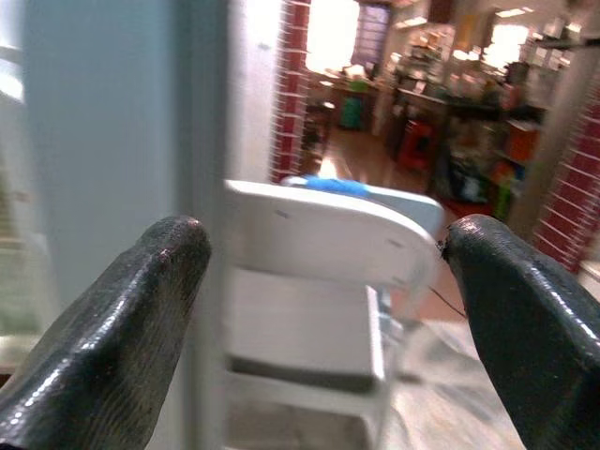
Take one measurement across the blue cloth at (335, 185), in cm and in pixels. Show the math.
Actual span ≈ 13.4 cm
Endpoints: (307, 181), (367, 190)
Span in pixels = sqrt((367 - 307)^2 + (190 - 181)^2) = 61 px
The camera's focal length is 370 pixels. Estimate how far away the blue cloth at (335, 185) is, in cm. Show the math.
Distance from the camera = focal length * actual span / span in pixels = 370 * 13.4 / 61 = 81.3 cm
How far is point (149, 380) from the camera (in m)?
0.068
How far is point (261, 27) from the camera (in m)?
0.853
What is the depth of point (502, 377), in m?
0.076
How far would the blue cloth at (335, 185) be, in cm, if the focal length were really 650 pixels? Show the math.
Distance from the camera = focal length * actual span / span in pixels = 650 * 13.4 / 61 = 142.8 cm
